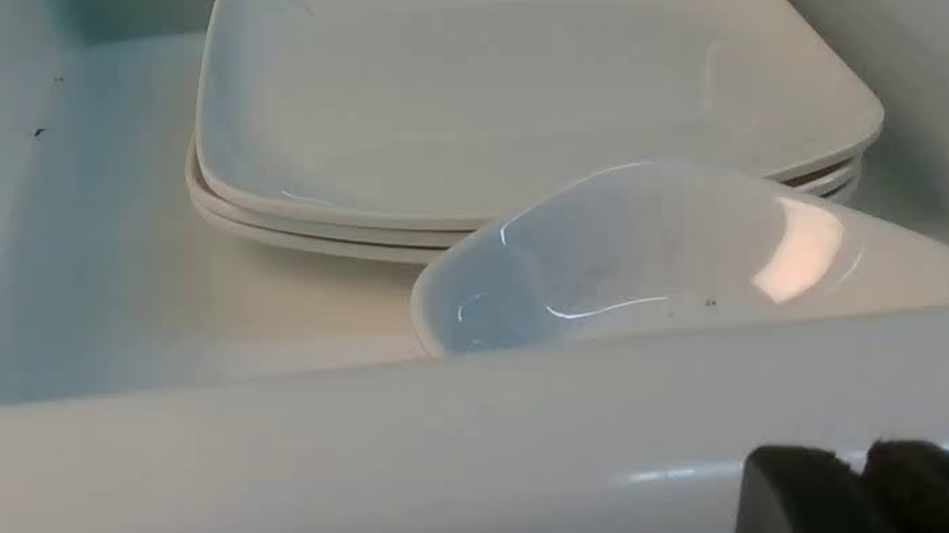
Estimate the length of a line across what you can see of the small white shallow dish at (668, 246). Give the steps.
Physical size ≈ 11.5 cm
Opposite edges: (426, 270), (893, 224)
Size in the image = √((893 − 426)² + (270 − 224)²) = 469 px
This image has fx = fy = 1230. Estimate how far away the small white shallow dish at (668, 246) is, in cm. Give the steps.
Depth = focal length × physical size / size in the image = 1230 × 11.5 / 469 = 30.2 cm
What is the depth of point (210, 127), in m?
0.424
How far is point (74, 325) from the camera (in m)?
0.409
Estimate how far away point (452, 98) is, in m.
0.462
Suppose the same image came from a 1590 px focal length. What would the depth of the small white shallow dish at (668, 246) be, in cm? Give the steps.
Depth = focal length × physical size / size in the image = 1590 × 11.5 / 469 = 39.0 cm
